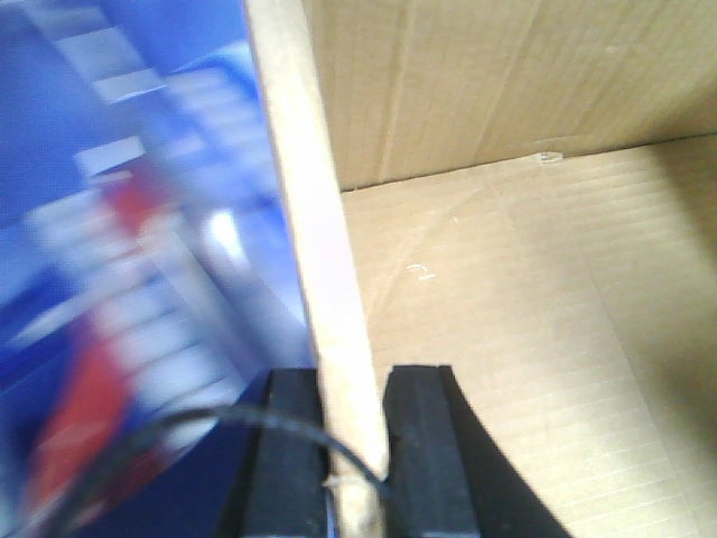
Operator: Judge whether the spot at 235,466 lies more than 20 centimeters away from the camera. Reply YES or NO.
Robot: NO.
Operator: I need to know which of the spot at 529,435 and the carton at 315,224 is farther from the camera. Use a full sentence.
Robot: In this photo, of the spot at 529,435 and the carton at 315,224, the more distant one is the spot at 529,435.
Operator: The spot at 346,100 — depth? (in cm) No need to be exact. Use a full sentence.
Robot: The camera is separated from the spot at 346,100 by 25 centimeters.
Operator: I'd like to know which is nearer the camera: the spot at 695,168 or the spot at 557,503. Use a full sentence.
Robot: Checking the spot at 695,168 against the spot at 557,503, the one with less depth is the spot at 557,503.
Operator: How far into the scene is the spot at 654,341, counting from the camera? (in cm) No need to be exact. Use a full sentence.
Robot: Seen from the camera, the spot at 654,341 lies at a depth of 31 centimeters.
